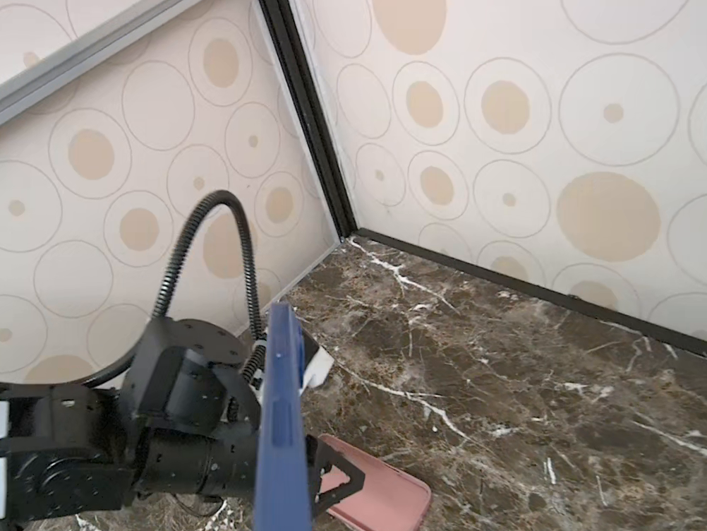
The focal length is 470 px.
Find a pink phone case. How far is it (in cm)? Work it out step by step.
Pixel: (384, 511)
Edge pixels: (348, 524), (380, 460)
Apparent span = √((380 - 348)² + (524 - 460)²) = 72 px
True span ≈ 7.4 cm
Depth = focal length · true span / apparent span = 470 · 7.4 / 72 = 48.3 cm
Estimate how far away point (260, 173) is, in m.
0.775
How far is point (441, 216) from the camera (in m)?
0.707
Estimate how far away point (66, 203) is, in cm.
62.2
